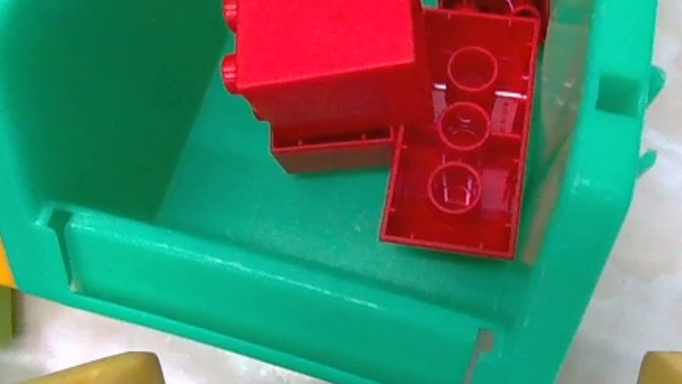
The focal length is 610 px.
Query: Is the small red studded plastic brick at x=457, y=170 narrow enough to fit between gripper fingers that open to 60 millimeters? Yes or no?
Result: Yes
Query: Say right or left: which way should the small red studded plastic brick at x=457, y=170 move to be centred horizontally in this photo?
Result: Left
